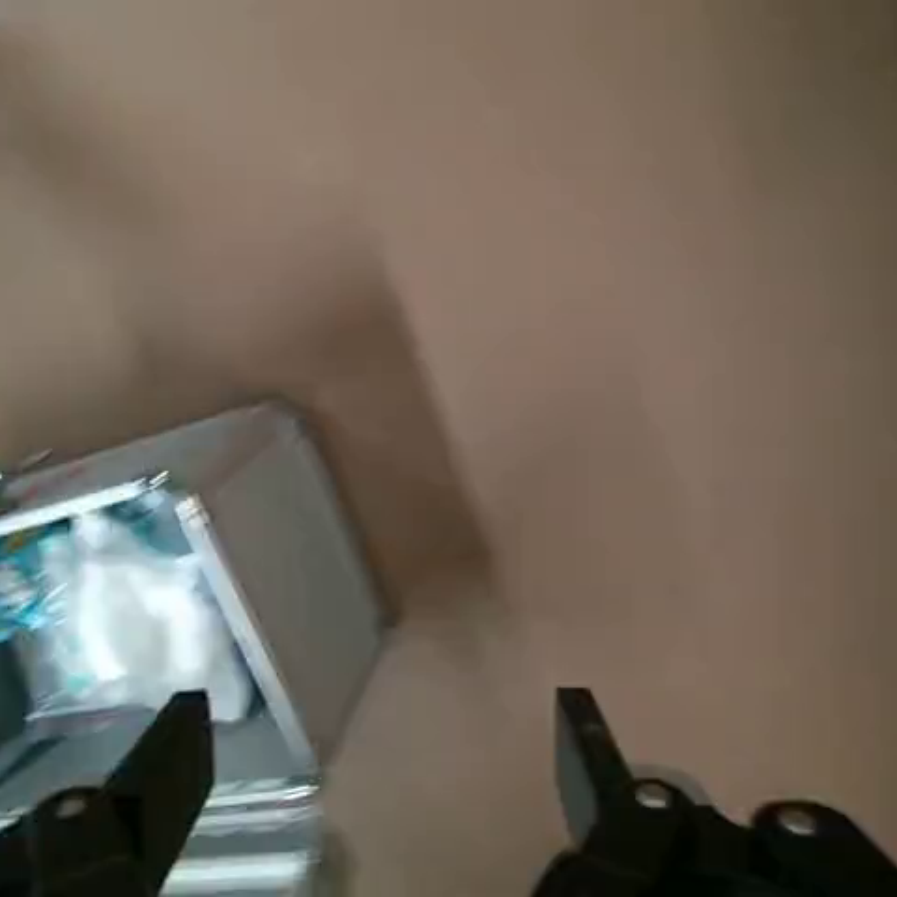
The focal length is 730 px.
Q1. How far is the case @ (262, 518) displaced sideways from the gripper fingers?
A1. Maybe 61mm to the left.

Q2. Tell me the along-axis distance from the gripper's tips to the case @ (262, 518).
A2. Approximately 149mm.

